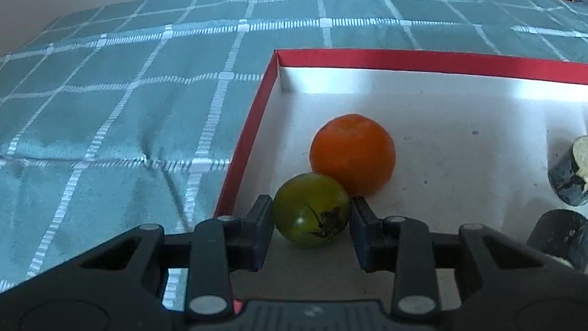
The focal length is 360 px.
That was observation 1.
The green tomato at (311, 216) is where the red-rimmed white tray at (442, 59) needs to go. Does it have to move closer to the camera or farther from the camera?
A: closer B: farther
A
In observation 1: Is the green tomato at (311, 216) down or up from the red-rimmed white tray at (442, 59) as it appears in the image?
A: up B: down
B
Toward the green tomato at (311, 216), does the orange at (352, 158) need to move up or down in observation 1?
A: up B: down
B
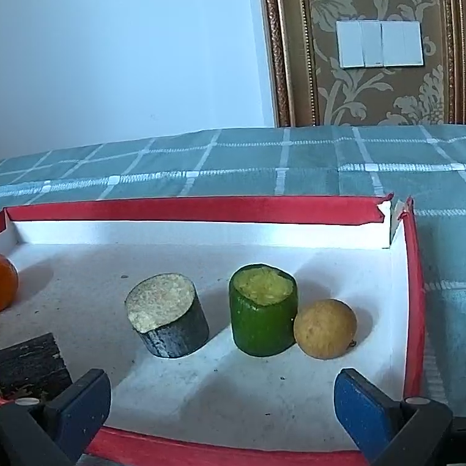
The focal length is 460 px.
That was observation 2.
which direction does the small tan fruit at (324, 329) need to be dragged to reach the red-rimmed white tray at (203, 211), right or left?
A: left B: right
A
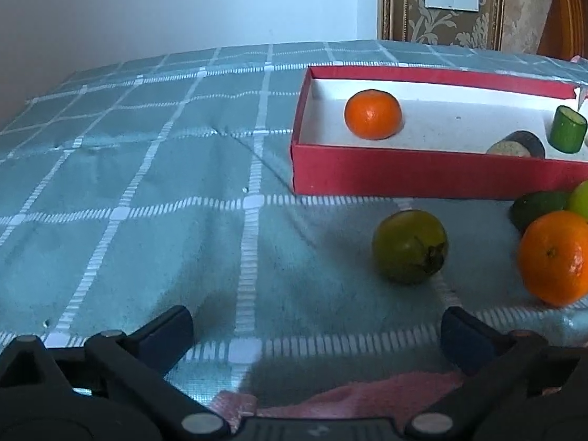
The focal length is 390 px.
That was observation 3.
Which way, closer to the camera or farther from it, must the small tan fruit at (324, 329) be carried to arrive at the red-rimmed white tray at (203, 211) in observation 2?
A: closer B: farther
B
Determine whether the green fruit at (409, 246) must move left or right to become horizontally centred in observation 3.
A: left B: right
A
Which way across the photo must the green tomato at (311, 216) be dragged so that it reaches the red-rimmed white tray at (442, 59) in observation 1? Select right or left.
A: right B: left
A
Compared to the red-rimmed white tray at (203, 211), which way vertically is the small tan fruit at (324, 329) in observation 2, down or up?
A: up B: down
B
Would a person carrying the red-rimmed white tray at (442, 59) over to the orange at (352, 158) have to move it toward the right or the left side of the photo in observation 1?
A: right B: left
B
